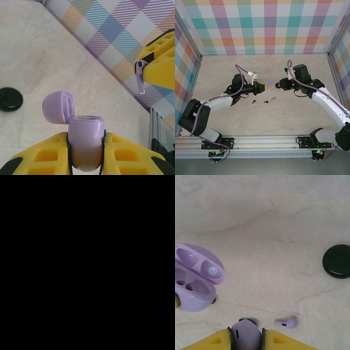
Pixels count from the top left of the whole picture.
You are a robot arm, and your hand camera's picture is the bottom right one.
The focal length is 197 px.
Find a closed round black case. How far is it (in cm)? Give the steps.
Location: (341, 261)
Edges: (341, 244), (341, 278)
Apparent size = 278 − 244 = 34 px
Physical size ≈ 4.8 cm
Depth = focal length × physical size ÷ apparent size = 197 × 4.8 ÷ 34 = 27.8 cm
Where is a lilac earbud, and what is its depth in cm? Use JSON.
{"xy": [247, 339], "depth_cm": 8.2}
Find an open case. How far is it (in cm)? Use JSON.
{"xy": [189, 279], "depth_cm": 15.0}
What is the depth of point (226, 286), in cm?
35.5
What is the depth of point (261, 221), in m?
0.36
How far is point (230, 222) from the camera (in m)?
0.39
